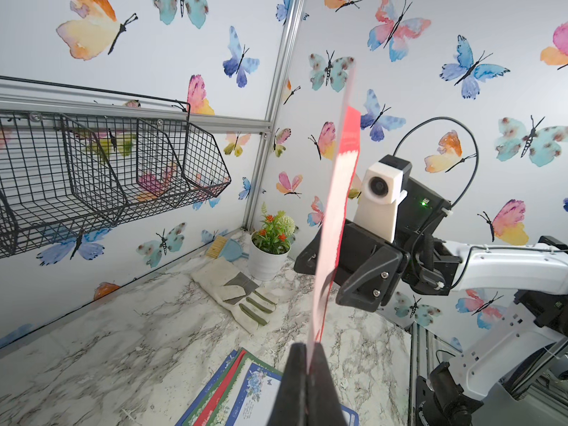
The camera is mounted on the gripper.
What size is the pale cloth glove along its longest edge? Somewhere around 10.0 in.
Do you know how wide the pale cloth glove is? Best guess: 4.5 in.
